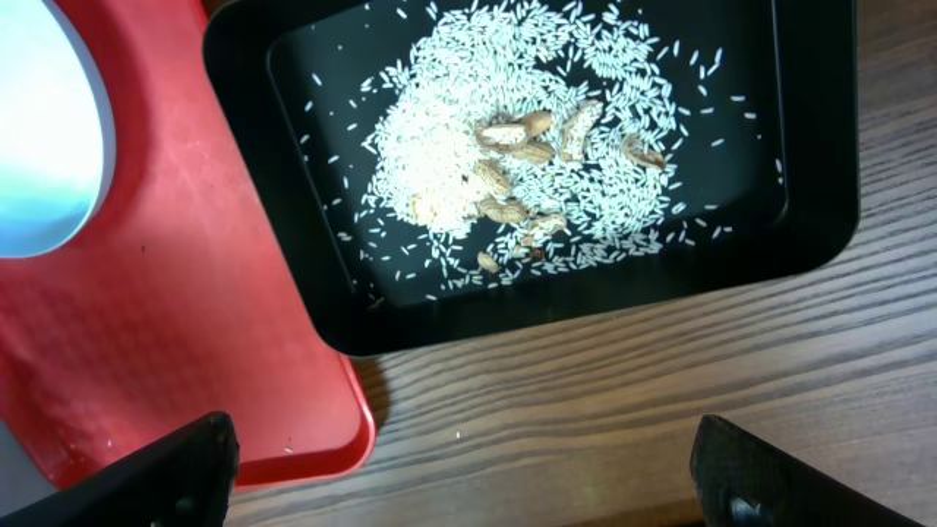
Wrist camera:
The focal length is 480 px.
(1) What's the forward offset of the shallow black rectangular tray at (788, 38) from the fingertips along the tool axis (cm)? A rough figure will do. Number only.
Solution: 16
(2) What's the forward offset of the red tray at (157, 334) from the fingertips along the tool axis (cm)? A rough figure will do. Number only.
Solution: 21
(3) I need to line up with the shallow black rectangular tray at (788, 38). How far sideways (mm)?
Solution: 146 right
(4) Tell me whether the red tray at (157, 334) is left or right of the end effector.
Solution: left
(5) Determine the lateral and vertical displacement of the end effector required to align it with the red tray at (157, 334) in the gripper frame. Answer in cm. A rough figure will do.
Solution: 22 left, 11 down
